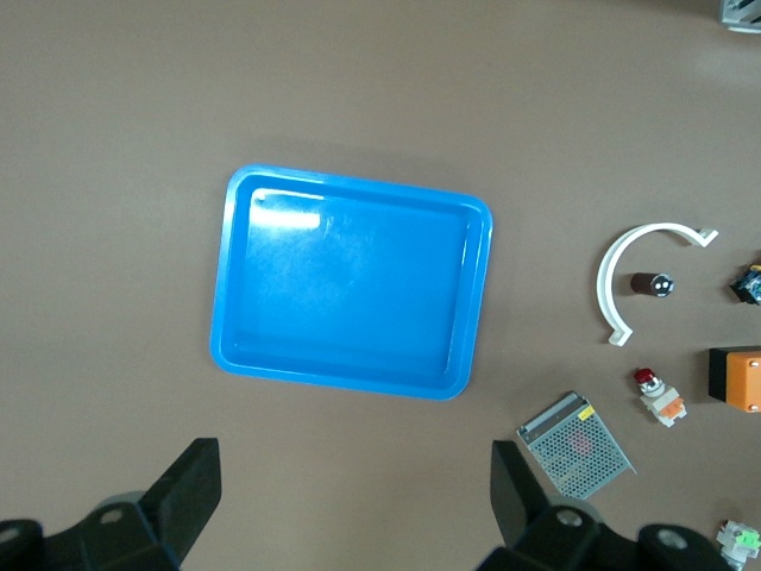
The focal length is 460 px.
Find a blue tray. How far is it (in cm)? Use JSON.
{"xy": [350, 278], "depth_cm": 60.7}
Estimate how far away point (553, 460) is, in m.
0.61
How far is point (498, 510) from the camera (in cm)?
13.9
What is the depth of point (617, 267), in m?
0.62
